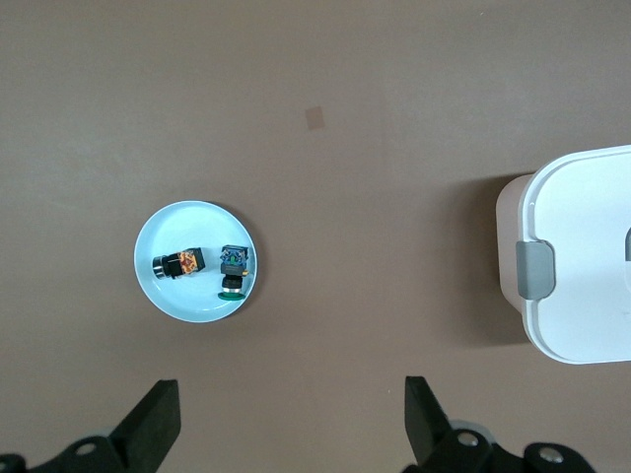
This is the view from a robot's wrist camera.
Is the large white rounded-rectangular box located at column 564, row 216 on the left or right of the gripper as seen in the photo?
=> right
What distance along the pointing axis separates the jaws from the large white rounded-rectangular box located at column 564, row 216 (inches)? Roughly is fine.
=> 9 inches
